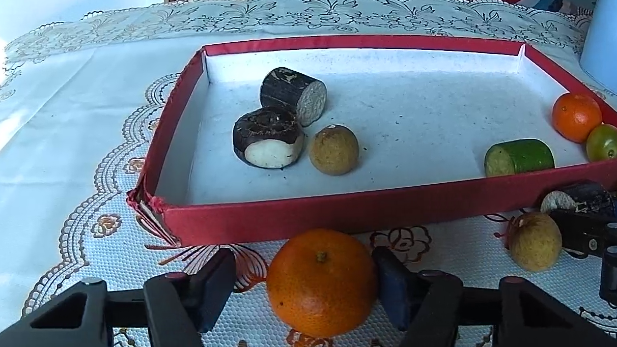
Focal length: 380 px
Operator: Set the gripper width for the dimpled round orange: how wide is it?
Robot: 3.9 centimeters
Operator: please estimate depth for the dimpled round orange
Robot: 12.3 centimeters
